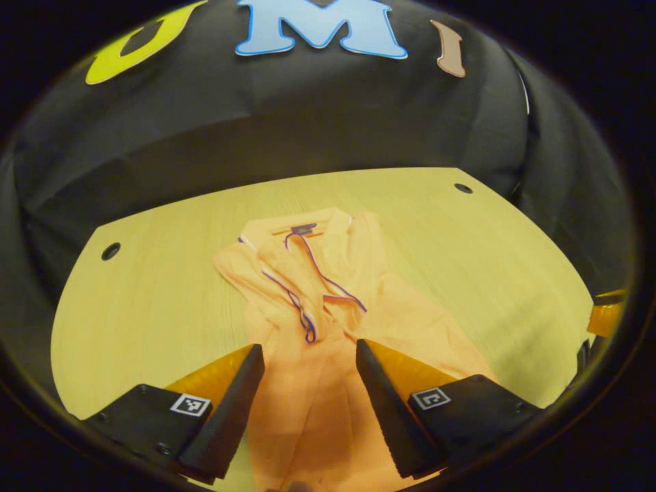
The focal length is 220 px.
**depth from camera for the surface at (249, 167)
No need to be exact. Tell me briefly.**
About 0.44 m from the camera.

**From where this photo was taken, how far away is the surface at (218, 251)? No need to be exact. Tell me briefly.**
The depth is 0.31 m.

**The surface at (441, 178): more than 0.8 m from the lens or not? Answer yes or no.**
no

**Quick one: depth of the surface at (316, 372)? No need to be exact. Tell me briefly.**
The camera is 0.17 m from the surface at (316, 372).

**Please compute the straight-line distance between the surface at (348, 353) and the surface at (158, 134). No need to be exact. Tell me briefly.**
Roughly 0.56 m.

